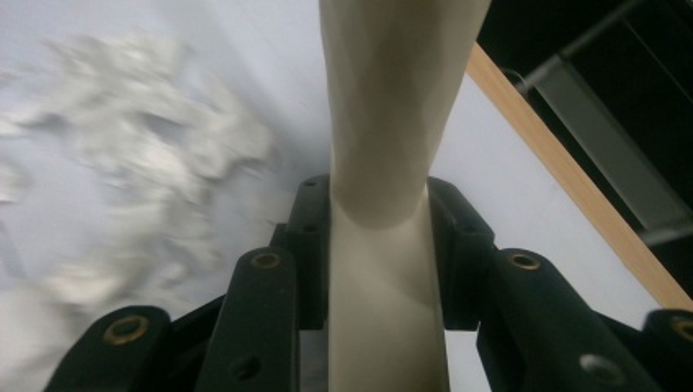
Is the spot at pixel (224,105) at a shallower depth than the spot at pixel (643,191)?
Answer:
Yes
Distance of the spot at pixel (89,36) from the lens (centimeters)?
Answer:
Roughly 14.6 cm
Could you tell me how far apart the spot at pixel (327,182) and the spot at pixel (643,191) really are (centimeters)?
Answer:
Roughly 163.1 cm
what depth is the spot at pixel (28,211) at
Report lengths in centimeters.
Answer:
Roughly 11.1 cm
